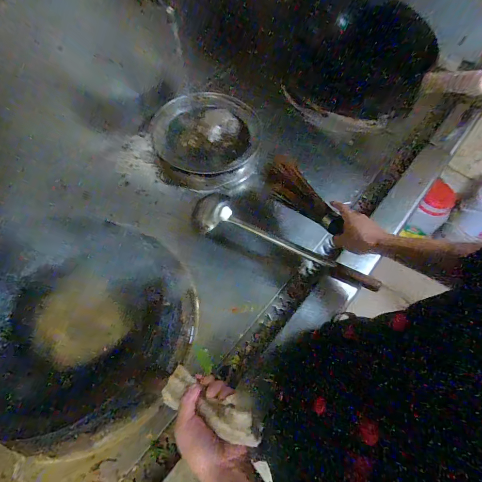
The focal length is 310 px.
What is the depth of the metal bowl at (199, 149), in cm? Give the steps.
Edge pixels: (151, 142), (260, 142)
Physical size across the view ≈ 31.7 cm
Size in the image = 260 − 151 = 109 px
Distance = focal length × physical size / size in the image = 310 × 31.7 / 109 = 90.2 cm
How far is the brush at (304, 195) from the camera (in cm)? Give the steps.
Edge pixels: (269, 162), (334, 236)
Physical size across the view ≈ 22.7 cm
Size in the image = √((334 − 269)² + (236 − 162)²) = 98 px
Distance = focal length × physical size / size in the image = 310 × 22.7 / 98 = 71.8 cm
